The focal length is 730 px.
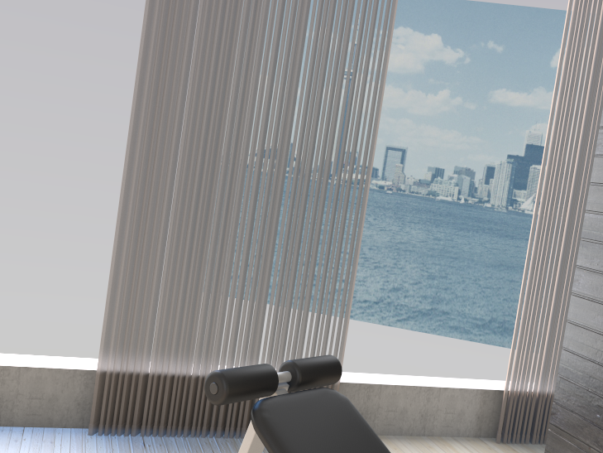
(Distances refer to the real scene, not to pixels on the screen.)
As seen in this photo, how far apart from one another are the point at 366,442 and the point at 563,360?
177cm

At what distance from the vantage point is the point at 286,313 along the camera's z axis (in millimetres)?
3384

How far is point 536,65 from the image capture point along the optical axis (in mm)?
30954

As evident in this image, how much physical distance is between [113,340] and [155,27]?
1.33m

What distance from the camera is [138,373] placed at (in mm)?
3255

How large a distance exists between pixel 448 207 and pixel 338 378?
30.7 metres

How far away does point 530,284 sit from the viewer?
3743mm

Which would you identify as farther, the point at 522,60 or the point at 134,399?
the point at 522,60

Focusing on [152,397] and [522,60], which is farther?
[522,60]

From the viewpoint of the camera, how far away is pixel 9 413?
3.17 meters

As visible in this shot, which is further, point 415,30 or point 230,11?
point 415,30

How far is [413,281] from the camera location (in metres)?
32.5

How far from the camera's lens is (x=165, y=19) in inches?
123

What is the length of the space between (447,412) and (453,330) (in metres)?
29.2

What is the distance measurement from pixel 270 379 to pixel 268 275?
5.03 feet

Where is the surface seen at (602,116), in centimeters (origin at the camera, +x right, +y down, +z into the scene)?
(135, -49, 321)

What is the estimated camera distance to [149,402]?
10.7 ft

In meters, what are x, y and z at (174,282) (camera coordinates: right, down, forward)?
(-0.55, 0.24, 3.23)

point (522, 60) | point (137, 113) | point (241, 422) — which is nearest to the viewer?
point (137, 113)

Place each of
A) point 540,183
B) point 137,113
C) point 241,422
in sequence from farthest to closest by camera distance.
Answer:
1. point 540,183
2. point 241,422
3. point 137,113

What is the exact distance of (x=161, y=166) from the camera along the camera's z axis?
3.16 meters

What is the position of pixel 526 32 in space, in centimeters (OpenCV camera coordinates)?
(965, -831, 3098)

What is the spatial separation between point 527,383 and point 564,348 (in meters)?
0.58
